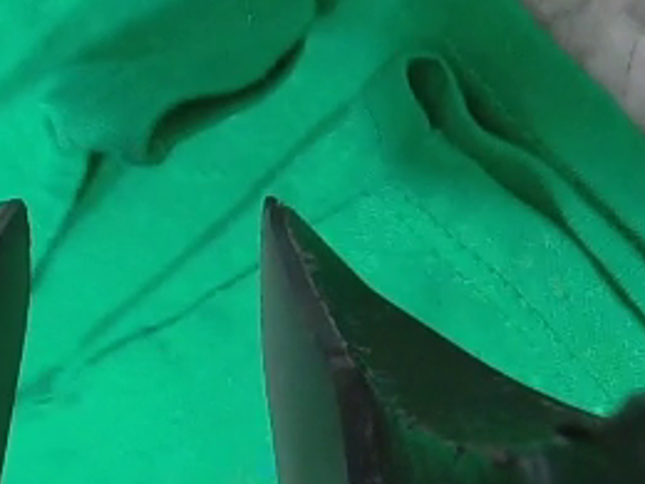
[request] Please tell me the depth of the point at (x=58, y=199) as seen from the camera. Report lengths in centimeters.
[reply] 23.1 centimeters.
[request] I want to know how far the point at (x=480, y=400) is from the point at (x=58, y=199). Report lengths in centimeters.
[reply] 17.0 centimeters.
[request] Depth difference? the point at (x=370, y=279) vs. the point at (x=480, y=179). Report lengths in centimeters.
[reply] 2.7 centimeters.
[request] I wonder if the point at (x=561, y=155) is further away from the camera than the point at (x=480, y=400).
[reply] Yes.
